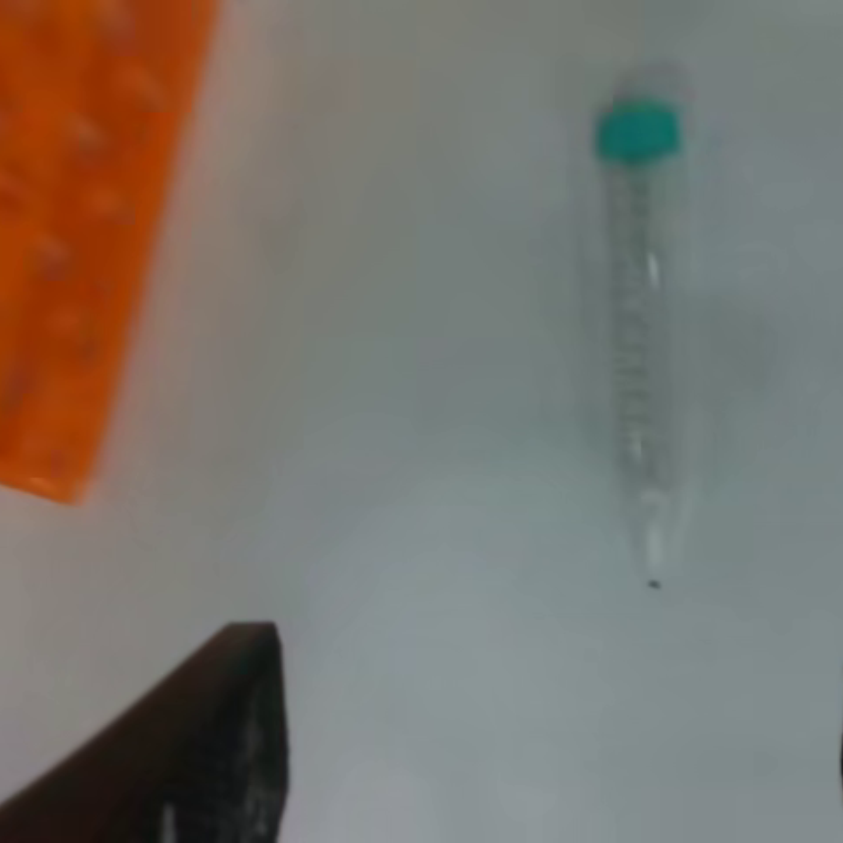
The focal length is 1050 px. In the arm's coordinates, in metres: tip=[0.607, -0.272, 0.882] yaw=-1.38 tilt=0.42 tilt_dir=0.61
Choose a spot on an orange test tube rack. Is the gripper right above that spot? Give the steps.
Orange test tube rack: at (71, 229)
Going straight down, the gripper lands at: (650, 538)
Gap right in the image ≈ -0.144 m
Gap up in the image ≈ 0.081 m
Image right, in the arm's axes = (cos(yaw), sin(yaw)) = (cos(-1.38), sin(-1.38)) = (0.190, -0.982)
Image up, in the arm's axes = (-sin(yaw), cos(yaw)) = (0.982, 0.190)
Move = gap right * image right + gap up * image up = -0.144 * (0.190, -0.982) + 0.081 * (0.982, 0.190) = (0.052, 0.157) m
Goal = tip + move = (0.607, -0.272) + (0.052, 0.157) = (0.659, -0.115) m
Distance to move = sqrt(0.052^2 + 0.157^2) = 0.165 m
Lined up (within 0.02 m)? 0.165 >= 0.02, so no
